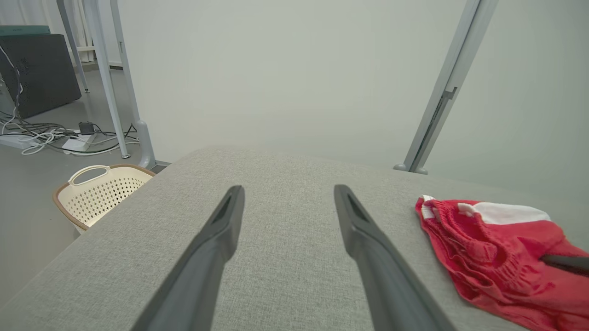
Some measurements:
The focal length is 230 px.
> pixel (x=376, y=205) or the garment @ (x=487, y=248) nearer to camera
the garment @ (x=487, y=248)
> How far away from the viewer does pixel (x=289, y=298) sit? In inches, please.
roughly 7.8 in
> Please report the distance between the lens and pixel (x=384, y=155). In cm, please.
roughly 77.0 cm
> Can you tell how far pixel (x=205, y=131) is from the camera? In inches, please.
roughly 32.9 in
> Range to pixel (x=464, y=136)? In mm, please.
roughly 694 mm
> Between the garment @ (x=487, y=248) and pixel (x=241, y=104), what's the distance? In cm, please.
roughly 73.2 cm
